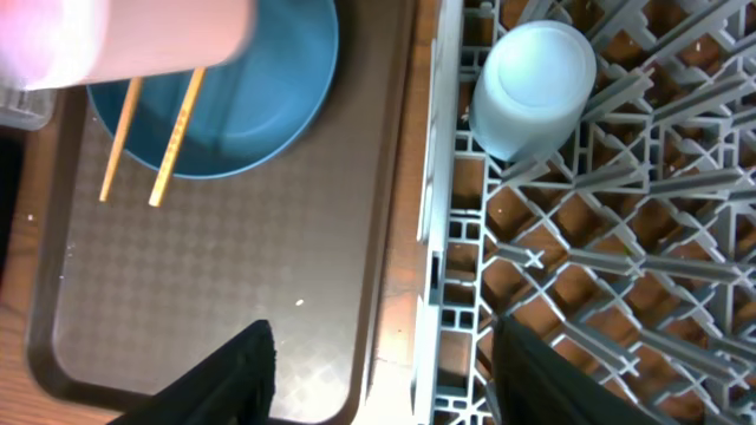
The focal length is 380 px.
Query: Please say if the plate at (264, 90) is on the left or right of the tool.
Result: left
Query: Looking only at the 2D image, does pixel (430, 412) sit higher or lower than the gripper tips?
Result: lower
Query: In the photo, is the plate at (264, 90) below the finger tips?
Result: no
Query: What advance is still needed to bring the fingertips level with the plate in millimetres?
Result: 265 mm
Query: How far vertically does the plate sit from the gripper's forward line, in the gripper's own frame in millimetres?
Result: 29 mm up
